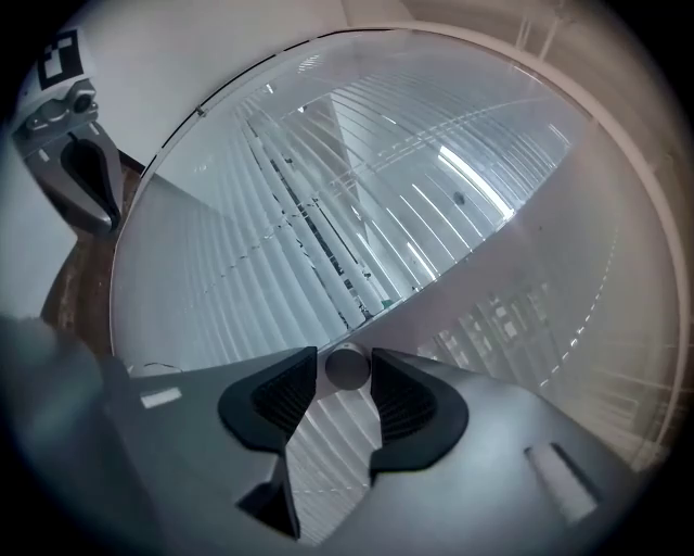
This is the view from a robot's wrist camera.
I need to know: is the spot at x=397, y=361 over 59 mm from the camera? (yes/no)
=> yes
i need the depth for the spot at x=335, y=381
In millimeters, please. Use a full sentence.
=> Looking through the camera, the spot at x=335, y=381 is about 103 mm away.
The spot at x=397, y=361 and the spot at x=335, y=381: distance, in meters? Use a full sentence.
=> The direct distance between the spot at x=397, y=361 and the spot at x=335, y=381 works out to 0.054 m.
